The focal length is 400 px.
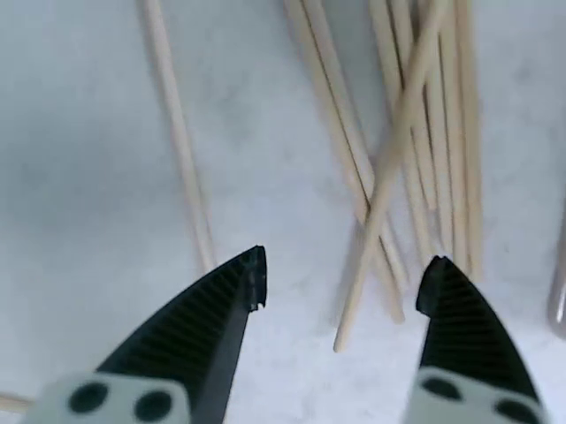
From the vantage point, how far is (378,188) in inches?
6.10

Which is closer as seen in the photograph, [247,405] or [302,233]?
[302,233]

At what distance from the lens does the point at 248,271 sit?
121 mm

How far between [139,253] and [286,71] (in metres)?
0.094

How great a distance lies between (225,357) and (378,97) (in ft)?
0.329

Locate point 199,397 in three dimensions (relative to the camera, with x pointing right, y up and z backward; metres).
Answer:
(-0.018, -0.037, -0.079)

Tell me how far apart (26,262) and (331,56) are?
0.147 meters

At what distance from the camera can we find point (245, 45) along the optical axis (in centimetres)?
13.6

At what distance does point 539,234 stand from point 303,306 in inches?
4.05

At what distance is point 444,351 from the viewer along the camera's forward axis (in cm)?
8.6

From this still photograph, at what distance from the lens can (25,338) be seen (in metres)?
0.182

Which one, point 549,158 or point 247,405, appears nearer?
point 549,158

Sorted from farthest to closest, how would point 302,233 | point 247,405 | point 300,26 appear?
point 247,405 > point 302,233 > point 300,26

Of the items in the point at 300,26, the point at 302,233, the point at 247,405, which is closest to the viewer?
the point at 300,26

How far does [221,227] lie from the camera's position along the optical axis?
0.161 m

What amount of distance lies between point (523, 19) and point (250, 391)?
0.629ft

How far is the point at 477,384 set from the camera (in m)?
0.075

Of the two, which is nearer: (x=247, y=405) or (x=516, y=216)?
(x=516, y=216)

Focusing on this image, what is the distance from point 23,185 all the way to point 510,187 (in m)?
0.189

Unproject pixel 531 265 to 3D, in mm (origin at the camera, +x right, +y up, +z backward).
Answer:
(102, -23, -170)

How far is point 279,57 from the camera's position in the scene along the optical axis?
13.7 centimetres

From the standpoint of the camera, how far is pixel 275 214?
160 millimetres

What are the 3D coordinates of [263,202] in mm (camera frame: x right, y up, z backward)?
(-10, 4, -158)
